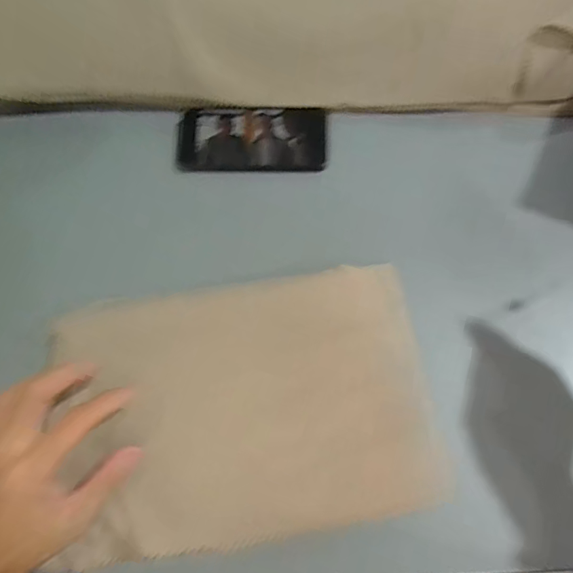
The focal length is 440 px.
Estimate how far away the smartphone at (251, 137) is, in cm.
48.8
